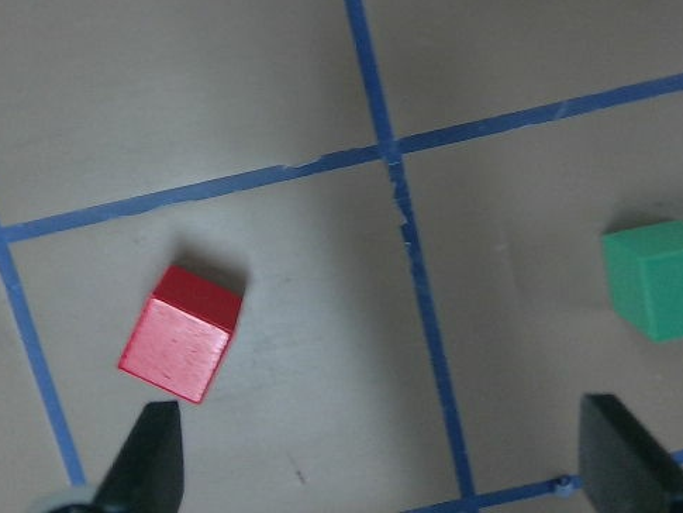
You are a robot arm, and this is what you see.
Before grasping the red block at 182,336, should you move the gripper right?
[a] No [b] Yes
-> [a] No
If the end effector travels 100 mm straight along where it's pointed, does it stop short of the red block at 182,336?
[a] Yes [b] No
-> [a] Yes
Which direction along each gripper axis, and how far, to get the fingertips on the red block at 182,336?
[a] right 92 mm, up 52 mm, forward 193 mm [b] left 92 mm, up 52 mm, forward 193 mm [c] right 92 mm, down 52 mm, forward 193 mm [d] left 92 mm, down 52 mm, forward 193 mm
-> [d] left 92 mm, down 52 mm, forward 193 mm
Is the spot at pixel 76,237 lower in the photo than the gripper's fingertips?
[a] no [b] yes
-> [a] no
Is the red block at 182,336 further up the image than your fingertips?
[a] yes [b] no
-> [a] yes
